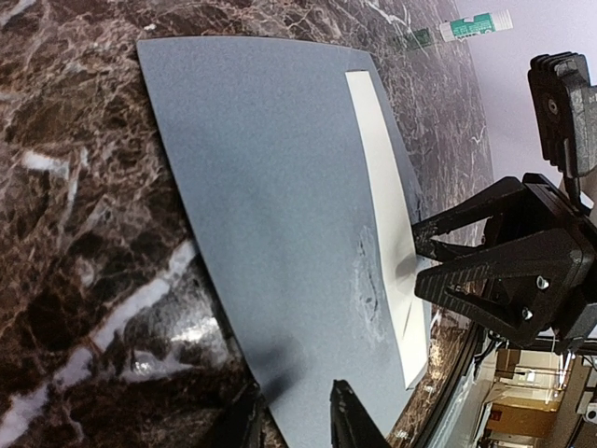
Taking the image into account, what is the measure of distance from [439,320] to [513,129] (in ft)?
1.686

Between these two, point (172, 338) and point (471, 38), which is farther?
point (471, 38)

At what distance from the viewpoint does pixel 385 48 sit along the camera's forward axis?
17.5 centimetres

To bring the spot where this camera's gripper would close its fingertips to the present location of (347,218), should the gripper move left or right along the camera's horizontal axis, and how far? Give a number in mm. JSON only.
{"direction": "right", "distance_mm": 21}

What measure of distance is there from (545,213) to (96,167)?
0.193 meters

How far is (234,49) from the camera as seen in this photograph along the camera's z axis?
9.0 centimetres

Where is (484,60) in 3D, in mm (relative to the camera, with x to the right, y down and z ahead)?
(398, -339, 514)

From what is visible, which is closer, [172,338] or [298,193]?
[172,338]

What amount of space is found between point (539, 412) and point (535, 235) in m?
6.041

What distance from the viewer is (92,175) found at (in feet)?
0.202

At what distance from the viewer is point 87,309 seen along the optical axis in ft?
0.197

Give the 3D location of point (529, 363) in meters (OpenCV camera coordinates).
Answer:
(3.851, 2.225, 3.832)

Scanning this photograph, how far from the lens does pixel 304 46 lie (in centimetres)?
11.6

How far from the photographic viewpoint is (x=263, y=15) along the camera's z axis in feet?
0.326

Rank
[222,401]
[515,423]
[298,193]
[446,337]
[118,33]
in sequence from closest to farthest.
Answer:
[118,33], [222,401], [298,193], [446,337], [515,423]

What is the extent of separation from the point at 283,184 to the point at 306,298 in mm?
40

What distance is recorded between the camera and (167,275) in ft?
0.248

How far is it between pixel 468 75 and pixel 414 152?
0.351 meters

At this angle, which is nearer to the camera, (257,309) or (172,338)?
(172,338)

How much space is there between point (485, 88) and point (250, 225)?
0.661 m

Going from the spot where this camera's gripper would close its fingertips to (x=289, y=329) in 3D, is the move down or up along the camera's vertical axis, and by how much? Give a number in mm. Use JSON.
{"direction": "up", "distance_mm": 19}

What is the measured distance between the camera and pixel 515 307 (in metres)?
0.139

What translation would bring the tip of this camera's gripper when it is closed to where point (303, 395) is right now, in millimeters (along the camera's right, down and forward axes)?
(2, 10, 18)

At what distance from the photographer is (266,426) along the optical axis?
9.8 cm

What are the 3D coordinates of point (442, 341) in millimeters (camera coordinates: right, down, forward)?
(135, 103, 251)

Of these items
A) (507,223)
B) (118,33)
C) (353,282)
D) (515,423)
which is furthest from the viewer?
(515,423)

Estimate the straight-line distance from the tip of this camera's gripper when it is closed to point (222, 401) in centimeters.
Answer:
2.4
